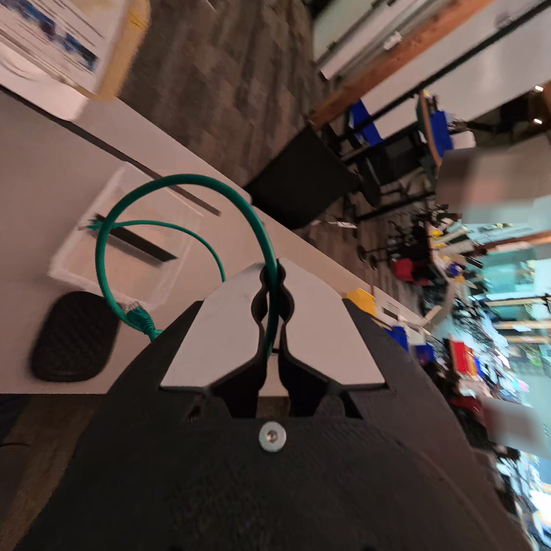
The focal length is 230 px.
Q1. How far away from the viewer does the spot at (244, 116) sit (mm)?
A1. 2121

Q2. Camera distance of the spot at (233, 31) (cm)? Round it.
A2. 223

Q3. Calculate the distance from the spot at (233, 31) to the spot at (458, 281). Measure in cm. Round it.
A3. 538

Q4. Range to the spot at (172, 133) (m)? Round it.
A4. 1.56

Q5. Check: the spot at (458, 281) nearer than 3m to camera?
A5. no

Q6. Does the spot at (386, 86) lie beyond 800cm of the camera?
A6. no

